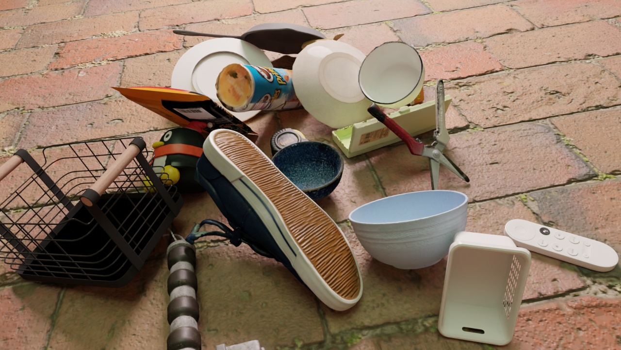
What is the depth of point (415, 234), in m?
0.536
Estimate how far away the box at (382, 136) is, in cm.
77.6
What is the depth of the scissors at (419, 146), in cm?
70.7
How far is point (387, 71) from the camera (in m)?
0.762
